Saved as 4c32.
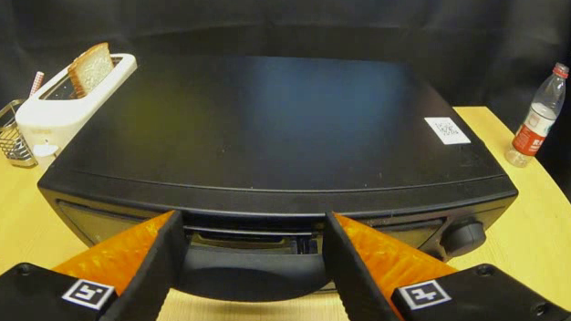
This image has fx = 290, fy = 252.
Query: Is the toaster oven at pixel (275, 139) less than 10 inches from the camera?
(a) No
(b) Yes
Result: b
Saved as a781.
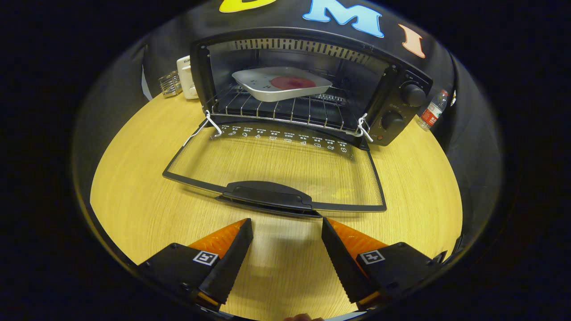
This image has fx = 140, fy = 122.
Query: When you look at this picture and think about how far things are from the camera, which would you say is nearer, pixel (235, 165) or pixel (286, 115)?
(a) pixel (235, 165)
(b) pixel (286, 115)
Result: a
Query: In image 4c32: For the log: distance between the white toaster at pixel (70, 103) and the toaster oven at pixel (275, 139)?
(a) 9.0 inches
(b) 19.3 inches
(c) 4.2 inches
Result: a
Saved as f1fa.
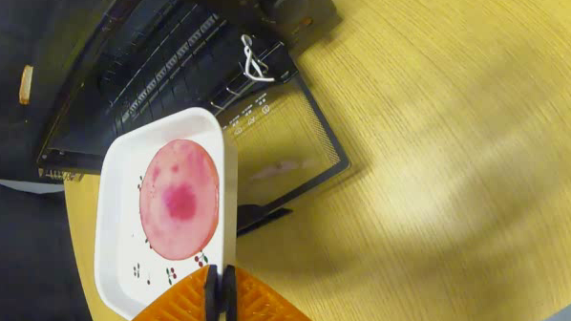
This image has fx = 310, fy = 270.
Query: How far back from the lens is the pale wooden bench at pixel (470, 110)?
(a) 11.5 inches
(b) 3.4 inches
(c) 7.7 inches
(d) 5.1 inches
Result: c
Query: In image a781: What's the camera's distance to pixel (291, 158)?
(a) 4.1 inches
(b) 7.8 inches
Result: b
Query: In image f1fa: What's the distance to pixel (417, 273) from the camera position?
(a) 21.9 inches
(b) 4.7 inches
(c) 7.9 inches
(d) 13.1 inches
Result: c
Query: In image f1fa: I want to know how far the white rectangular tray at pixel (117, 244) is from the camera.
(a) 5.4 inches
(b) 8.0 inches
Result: b
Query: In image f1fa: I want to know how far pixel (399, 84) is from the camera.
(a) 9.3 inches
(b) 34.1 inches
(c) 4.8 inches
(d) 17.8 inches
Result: a
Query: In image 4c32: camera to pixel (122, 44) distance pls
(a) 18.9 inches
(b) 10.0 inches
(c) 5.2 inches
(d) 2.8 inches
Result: a
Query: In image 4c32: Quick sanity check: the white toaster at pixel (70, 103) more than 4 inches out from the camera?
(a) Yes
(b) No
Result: a
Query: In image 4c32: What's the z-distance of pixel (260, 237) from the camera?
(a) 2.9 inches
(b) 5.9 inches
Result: b
